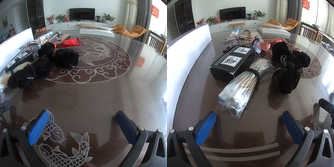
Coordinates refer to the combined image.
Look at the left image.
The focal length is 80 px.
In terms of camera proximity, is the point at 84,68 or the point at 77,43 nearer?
the point at 84,68

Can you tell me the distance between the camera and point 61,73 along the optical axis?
171 millimetres

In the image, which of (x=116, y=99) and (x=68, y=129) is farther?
(x=116, y=99)

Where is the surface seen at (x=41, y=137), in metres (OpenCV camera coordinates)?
(-0.062, 0.079, 0.085)

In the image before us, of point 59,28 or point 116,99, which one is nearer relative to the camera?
point 116,99

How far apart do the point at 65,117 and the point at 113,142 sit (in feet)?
0.270

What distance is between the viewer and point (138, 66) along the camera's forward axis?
0.205 m

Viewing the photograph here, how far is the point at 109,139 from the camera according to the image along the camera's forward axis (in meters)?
0.088

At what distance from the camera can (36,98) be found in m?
0.128

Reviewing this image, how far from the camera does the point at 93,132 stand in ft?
0.313

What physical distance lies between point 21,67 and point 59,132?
178 millimetres

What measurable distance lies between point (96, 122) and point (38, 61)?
0.158m

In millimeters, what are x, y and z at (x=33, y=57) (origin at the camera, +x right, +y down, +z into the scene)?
(-157, -86, 207)

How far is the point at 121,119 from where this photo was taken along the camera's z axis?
88 mm

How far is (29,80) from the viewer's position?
127 millimetres

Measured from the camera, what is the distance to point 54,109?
11.7 centimetres

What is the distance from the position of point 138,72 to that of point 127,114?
5.52 inches
